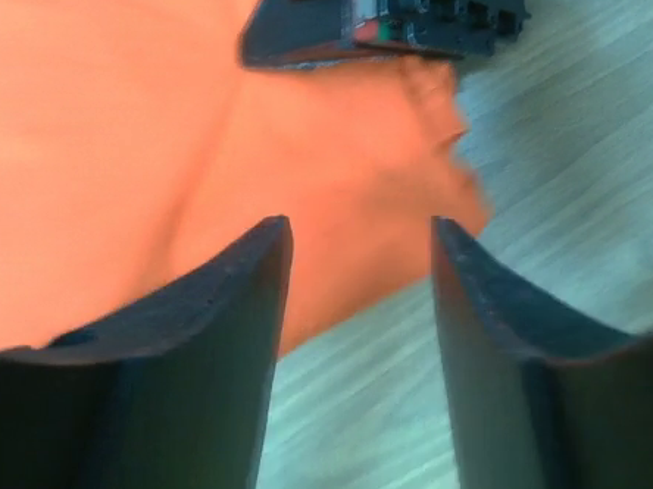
What is the lateral distance, with direction, from the gripper tips to the orange cloth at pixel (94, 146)?
=> left 10.4cm
Along the gripper's forward direction, how far do the fingertips have left to the orange cloth?
=> 6.2cm
